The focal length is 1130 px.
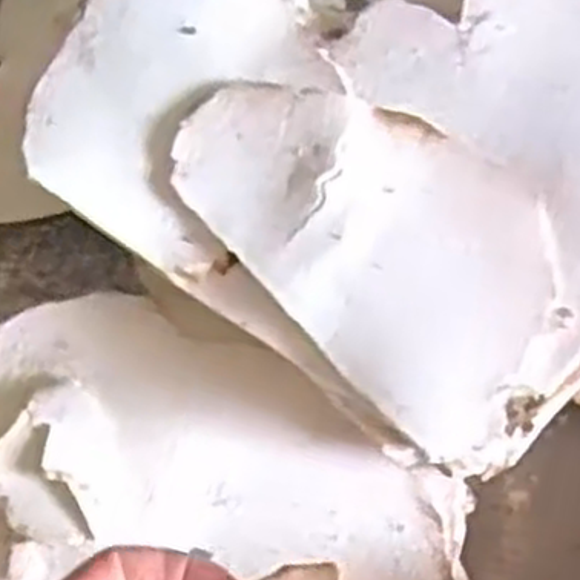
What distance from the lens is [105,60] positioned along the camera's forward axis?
428 mm

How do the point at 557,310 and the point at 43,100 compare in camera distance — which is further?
the point at 43,100

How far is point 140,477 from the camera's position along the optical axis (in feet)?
1.270

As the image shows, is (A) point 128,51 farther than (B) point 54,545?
Yes

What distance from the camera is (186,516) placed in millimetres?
381

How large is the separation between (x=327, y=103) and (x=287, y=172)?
1.22 inches

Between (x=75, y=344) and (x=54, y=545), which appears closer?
(x=54, y=545)

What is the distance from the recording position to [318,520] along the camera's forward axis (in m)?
0.380

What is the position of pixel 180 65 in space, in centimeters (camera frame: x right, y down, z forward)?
(-4.1, -8.4, 42.4)

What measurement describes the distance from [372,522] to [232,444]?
5.7 centimetres

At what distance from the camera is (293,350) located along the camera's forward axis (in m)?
0.377

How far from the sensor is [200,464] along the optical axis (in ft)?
1.287

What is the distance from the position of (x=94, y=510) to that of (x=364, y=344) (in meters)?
0.107

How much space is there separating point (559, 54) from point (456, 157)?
0.198 feet

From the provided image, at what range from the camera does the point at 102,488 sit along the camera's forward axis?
0.382m

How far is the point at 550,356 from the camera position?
361 mm

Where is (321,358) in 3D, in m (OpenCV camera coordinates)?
(0.010, 0.023, 0.371)

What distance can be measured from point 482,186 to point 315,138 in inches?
2.42

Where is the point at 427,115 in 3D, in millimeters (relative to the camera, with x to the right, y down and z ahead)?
(49, -63, 405)

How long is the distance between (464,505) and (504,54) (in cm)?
16.6

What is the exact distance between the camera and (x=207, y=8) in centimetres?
43.3
